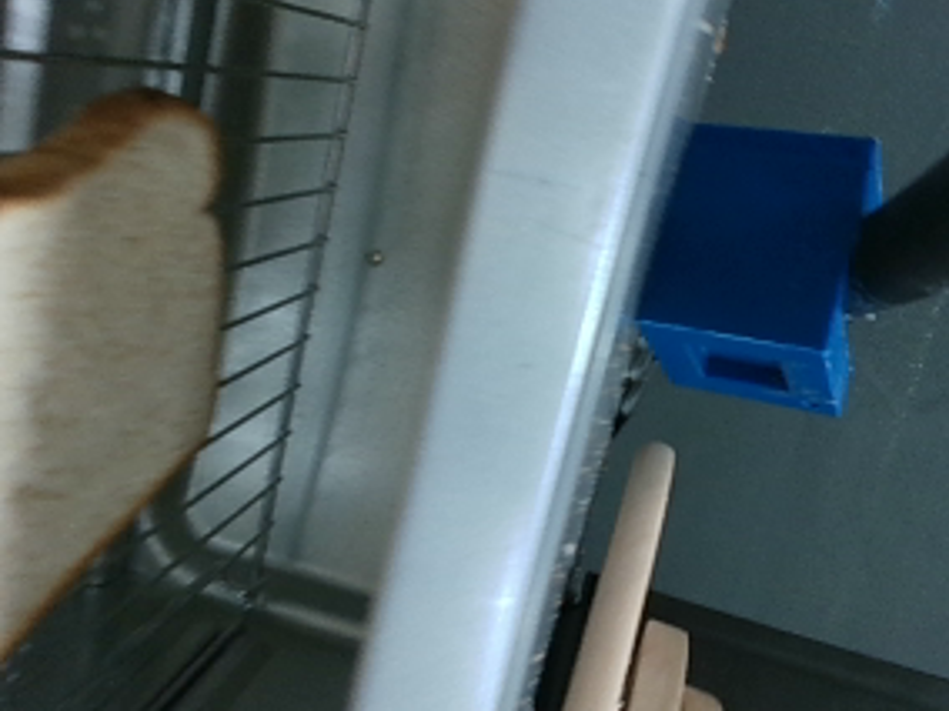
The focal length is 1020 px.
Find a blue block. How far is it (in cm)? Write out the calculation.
Pixel: (743, 292)
Opposite edges: (735, 391), (781, 134)
Size in the image = sqrt((781 - 735)^2 + (391 - 134)^2) = 261 px
Physical size ≈ 5.8 cm
Depth = focal length * physical size / size in the image = 1020 * 5.8 / 261 = 22.7 cm
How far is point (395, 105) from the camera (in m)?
0.37
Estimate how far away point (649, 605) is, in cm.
34.8
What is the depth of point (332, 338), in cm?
38.7
